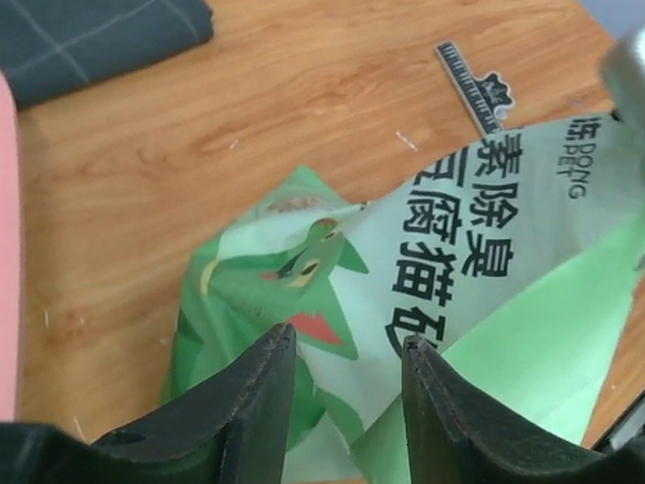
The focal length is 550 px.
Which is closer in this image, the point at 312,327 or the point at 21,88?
the point at 312,327

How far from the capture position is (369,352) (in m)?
0.217

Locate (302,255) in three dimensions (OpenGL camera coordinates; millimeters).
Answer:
(-10, -7, -277)

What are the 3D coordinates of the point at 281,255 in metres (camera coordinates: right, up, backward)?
(-0.022, -0.007, -0.292)

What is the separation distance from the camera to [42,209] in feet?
1.229

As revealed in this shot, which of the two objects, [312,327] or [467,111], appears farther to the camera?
[467,111]

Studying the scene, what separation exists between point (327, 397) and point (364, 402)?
1.6cm

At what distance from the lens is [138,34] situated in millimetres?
439

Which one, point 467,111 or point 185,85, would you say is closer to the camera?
point 185,85

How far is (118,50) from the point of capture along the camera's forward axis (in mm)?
431

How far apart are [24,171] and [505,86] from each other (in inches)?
16.76

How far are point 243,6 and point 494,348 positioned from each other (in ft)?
1.495

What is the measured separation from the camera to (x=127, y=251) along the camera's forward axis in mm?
376

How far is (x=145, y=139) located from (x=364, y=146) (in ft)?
0.589

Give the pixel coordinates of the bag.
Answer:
(480, 271)

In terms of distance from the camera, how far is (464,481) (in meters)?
0.063

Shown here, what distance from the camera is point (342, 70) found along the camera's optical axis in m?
0.514

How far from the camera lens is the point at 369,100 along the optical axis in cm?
50.5
